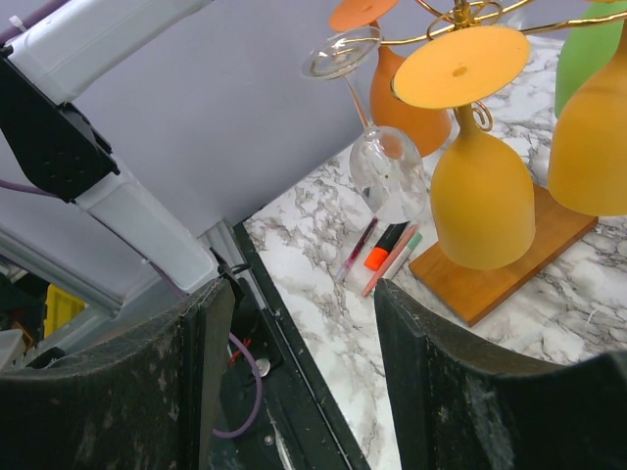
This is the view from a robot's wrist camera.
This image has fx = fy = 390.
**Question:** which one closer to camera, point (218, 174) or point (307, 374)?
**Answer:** point (307, 374)

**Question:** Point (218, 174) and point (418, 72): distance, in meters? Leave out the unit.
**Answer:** 0.604

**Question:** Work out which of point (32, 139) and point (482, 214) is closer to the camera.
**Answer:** point (482, 214)

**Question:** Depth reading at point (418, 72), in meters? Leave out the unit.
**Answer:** 0.234

